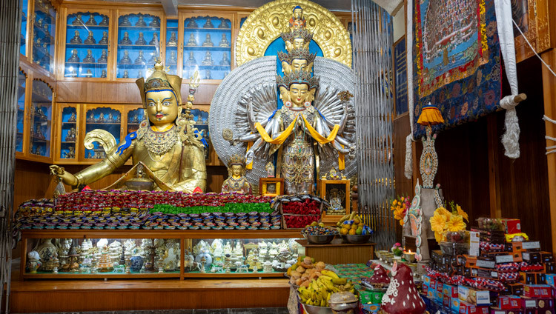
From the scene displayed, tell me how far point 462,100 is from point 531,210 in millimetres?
1243

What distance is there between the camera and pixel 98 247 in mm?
4062

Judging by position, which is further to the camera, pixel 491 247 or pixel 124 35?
pixel 124 35

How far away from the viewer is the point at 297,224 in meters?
4.09

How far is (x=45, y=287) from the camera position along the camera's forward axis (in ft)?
11.8

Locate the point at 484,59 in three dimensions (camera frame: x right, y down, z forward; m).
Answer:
(1.26, -0.59, 2.57)

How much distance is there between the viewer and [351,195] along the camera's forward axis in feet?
17.8

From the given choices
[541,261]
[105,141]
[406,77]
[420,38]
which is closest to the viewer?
[541,261]

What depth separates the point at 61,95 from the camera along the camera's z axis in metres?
6.14

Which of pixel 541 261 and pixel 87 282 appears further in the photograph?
pixel 87 282

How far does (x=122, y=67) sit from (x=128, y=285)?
3.76m

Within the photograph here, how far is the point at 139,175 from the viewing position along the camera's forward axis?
514 centimetres

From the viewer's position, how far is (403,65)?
14.1 ft

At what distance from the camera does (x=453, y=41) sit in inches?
117

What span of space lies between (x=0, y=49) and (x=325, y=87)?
3877 millimetres

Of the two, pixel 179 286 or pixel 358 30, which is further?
pixel 358 30

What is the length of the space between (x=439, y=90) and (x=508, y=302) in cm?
168

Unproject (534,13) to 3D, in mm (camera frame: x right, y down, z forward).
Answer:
(1387, -774, 2279)

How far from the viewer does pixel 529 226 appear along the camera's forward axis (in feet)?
11.1

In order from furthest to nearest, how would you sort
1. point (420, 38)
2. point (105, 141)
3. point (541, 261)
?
point (105, 141) > point (420, 38) > point (541, 261)

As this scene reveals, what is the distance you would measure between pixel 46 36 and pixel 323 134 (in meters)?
4.13

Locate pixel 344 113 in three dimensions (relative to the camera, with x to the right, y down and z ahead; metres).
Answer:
(0.89, -0.58, 5.68)

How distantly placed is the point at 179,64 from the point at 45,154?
2248 mm
